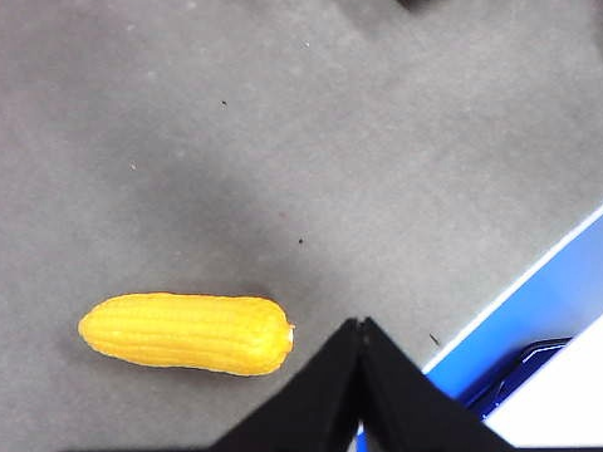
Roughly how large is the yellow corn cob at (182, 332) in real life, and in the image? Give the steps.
Physical size ≈ 13.4 cm
Opposite edges: (78, 327), (291, 338)
Size in the image = sqrt((291 - 78)^2 + (338 - 327)^2) = 213 px
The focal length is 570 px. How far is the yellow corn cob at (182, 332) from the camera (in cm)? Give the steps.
Distance = focal length * physical size / size in the image = 570 * 13.4 / 213 = 35.9 cm
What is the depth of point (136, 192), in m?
0.426
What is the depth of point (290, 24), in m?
0.482
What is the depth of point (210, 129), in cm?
44.5
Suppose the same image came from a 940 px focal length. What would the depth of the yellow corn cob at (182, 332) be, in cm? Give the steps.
Distance = focal length * physical size / size in the image = 940 * 13.4 / 213 = 59.1 cm
